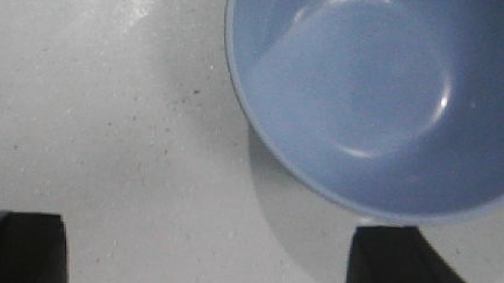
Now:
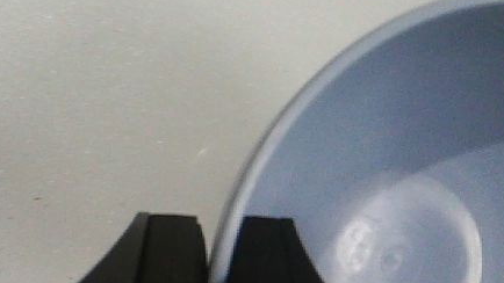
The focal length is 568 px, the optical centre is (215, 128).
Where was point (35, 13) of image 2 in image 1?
out of view
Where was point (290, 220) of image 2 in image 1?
on the gripper
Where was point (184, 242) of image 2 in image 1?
on the gripper
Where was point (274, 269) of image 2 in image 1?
on the gripper
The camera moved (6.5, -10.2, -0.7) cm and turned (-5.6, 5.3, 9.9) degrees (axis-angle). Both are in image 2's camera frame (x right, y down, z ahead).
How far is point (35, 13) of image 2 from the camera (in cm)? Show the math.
Match in image 1: out of view, so can't triangulate
Depth ≈ 27.8 cm
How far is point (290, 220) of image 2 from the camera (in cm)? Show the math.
Match in image 1: it moves with the camera, so can't triangulate
Depth ≈ 11.4 cm
